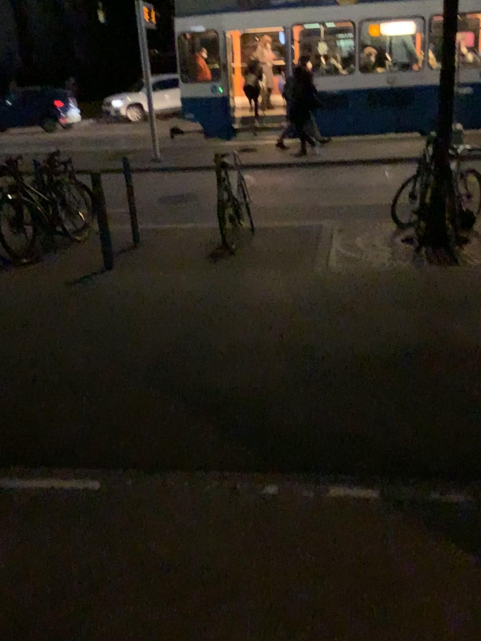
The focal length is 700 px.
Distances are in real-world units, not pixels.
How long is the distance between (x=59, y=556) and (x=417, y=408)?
1975 mm

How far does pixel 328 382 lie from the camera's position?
3.92 metres

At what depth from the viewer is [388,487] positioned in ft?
8.96

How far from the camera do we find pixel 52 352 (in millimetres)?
4553

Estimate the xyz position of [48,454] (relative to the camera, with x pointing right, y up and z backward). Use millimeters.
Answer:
(-893, -626, -3255)

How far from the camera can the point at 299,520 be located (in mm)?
2434

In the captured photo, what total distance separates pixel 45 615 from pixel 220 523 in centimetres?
66

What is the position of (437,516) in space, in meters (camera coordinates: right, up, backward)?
(0.68, -0.68, -2.40)

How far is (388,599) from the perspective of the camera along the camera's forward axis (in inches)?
79.7

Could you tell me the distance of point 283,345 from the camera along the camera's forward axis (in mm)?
4471

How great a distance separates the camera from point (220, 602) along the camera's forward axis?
6.77ft

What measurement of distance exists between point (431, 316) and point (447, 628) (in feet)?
10.5

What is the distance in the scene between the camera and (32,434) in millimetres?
3465

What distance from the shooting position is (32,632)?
6.57 feet

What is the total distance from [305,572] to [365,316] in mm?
2961

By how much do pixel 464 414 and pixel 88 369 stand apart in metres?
2.20

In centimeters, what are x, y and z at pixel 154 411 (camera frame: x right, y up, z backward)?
(-45, -48, -368)
